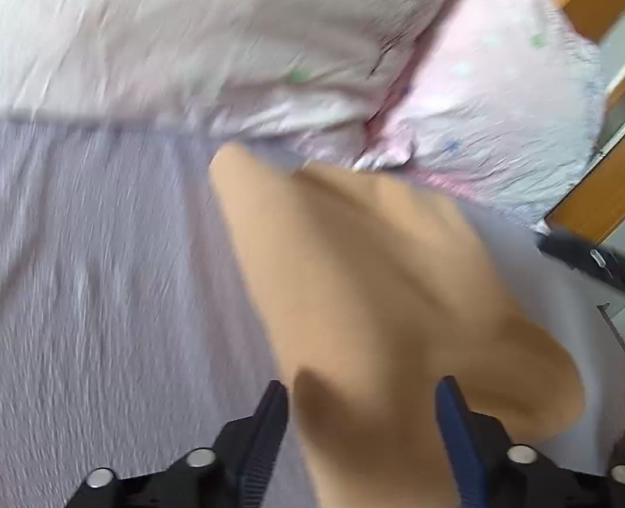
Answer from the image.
Q1. Measure pixel [172, 241] to pixel [318, 369], straight line. Give it in centimeters.
A1. 12.1cm

Q2. Tell me how far it is between pixel [548, 43] and pixel [453, 51]. Give it in centimeters.
A2. 16.2cm

Q3. Pick the farther one: pixel [391, 147] or pixel [472, 494].
A3. pixel [391, 147]

Q4. Is pixel [318, 369] set back farther from the camera than pixel [548, 43]?
A4. no

Q5. Distance from pixel [391, 147] to pixel [161, 500], in centimeters?
A5. 42.6cm

Q6. is pixel [172, 241] further away than 38cm from cam
A6. no

